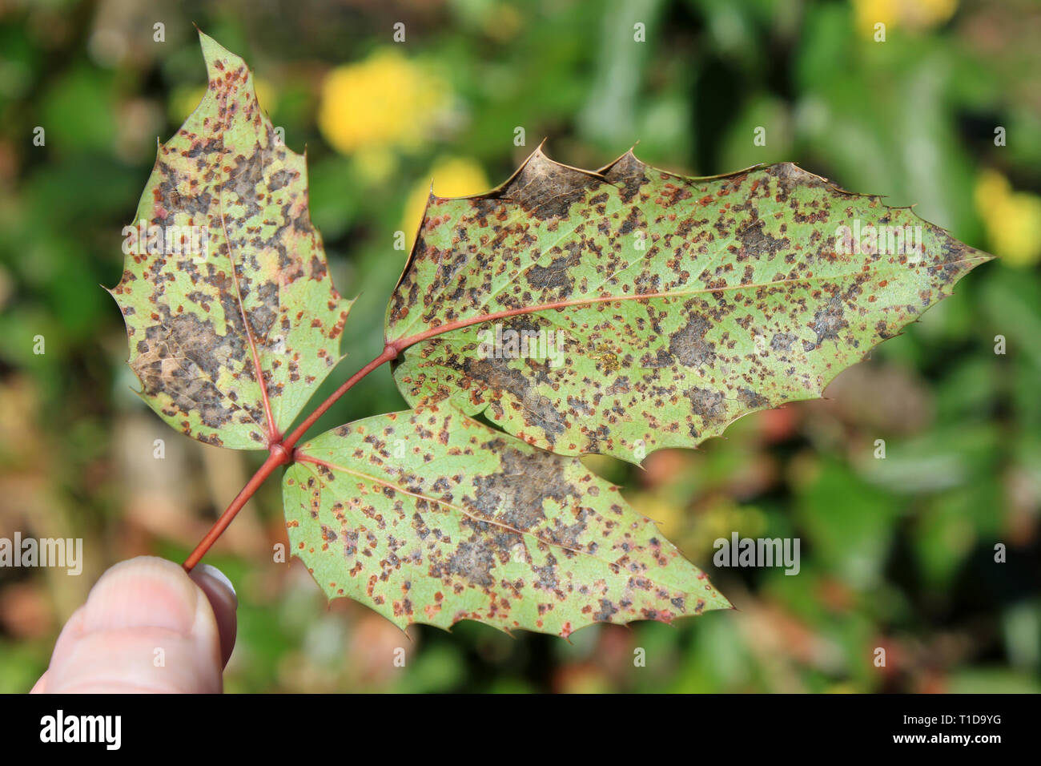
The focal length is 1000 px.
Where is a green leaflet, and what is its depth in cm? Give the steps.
Position in the image: (653, 300)
Edges: (386, 325), (986, 259)
Size in the image = sqrt((986 - 386)^2 + (325 - 259)^2) = 604 px
True size ≈ 6.8 cm
Distance from the camera = focal length * true size / size in the image = 1000 * 6.8 / 604 = 11.3 cm
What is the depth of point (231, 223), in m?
0.117
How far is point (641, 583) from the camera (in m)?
0.110
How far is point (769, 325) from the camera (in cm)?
11.1
